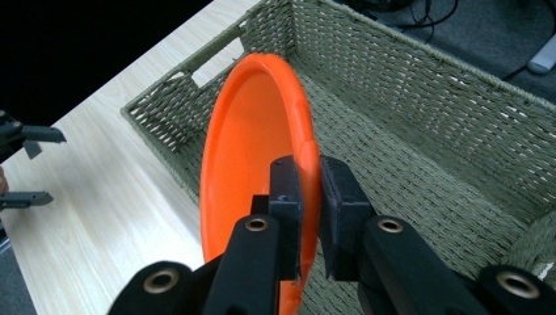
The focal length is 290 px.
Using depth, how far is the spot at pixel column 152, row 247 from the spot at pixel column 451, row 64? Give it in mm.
395 mm
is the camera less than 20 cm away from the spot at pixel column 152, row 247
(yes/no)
no
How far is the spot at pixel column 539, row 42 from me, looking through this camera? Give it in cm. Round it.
111 cm
